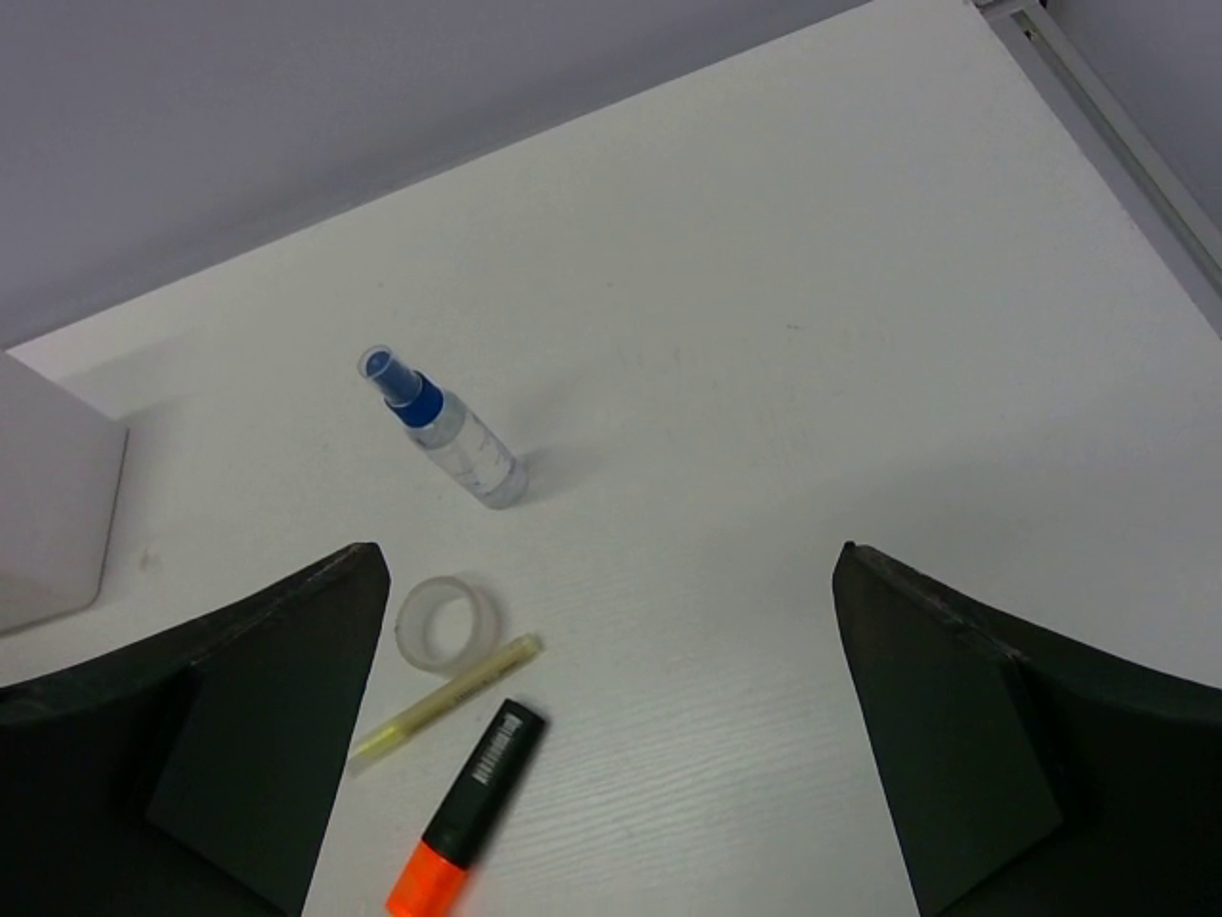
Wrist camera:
With the gripper opened to 0.017 m, will the blue-capped bottle at [434, 415] fit between the fingers? Answer yes or no.
no
Which is further off, the blue-capped bottle at [434, 415] or the tape roll at [434, 593]? Answer in a sentence.
As for the blue-capped bottle at [434, 415] and the tape roll at [434, 593], the farther away is the tape roll.
Can you measure the blue-capped bottle at [434, 415] to the orange marker at [430, 883]? Round it. Answer in a sentence.
In the real scene, the blue-capped bottle at [434, 415] and the orange marker at [430, 883] are separated by 0.21 m, point to point.
